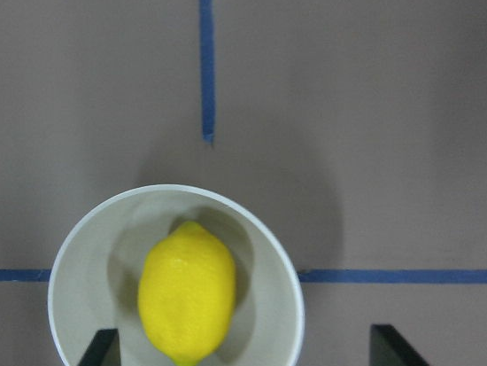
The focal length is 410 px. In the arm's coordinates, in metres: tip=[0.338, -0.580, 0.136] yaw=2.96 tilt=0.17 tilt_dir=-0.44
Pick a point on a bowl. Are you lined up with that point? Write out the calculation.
Bowl: at (100, 258)
Going straight down, the gripper lands at: (258, 263)
Offset right in the image ≈ -0.106 m
Offset up in the image ≈ 0.006 m
Image right, in the arm's axes = (cos(yaw), sin(yaw)) = (cos(2.96), sin(2.96)) = (-0.984, 0.181)
Image up, in the arm's axes = (-sin(yaw), cos(yaw)) = (-0.181, -0.984)
Move = offset right · image right + offset up · image up = -0.106 · (-0.984, 0.181) + 0.006 · (-0.181, -0.984) = (0.103, -0.025) m
Goal = tip + move = (0.338, -0.580) + (0.103, -0.025) = (0.441, -0.605) m
Distance to move = √(0.103² + (-0.025)²) = 0.106 m
Lined up (within 0.02 m)? 0.106 ≥ 0.02, so no
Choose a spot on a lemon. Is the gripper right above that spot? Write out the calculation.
Lemon: at (187, 284)
Going straight down, the gripper lands at: (258, 263)
Offset right in the image ≈ -0.041 m
Offset up in the image ≈ -0.003 m
Image right, in the arm's axes = (cos(yaw), sin(yaw)) = (cos(2.96), sin(2.96)) = (-0.984, 0.181)
Image up, in the arm's axes = (-sin(yaw), cos(yaw)) = (-0.181, -0.984)
Move = offset right · image right + offset up · image up = -0.041 · (-0.984, 0.181) + (-0.003) · (-0.181, -0.984) = (0.041, -0.004) m
Goal = tip + move = (0.338, -0.580) + (0.041, -0.004) = (0.379, -0.584) m
Distance to move = √(0.041² + (-0.004)²) = 0.041 m
Lined up (within 0.02 m)? 0.041 ≥ 0.02, so no
